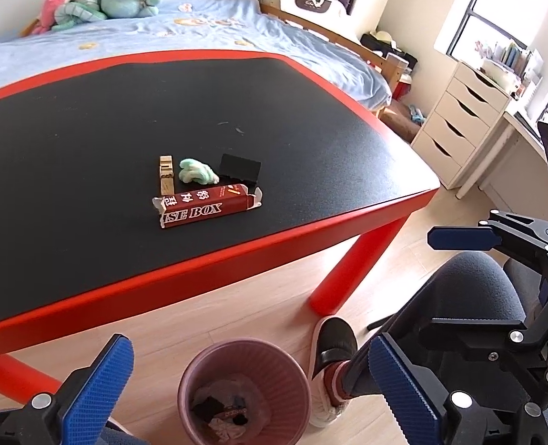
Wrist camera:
Is the box at [206, 207] further back in the scene than the bin at [242, 404]? Reply YES or NO. -> NO
What is the distance between the bin at [242, 404] and the point at [263, 54], measured point to point (cm)? -> 79.5
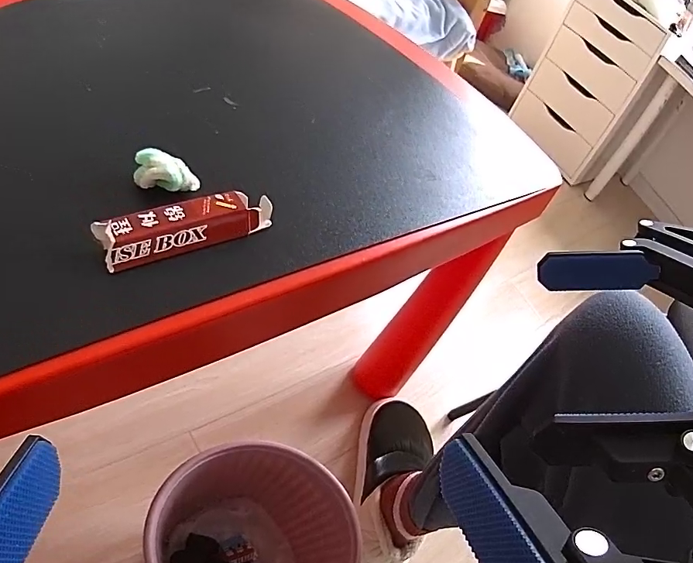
Is the crumpled green-white wad at [165, 170] further back in the scene than the point at [48, 378]? Reply YES or NO. -> YES
What is the distance between the point at [166, 423] and the crumpled green-white wad at [165, 170], measured point to point (cm)? -> 48.6
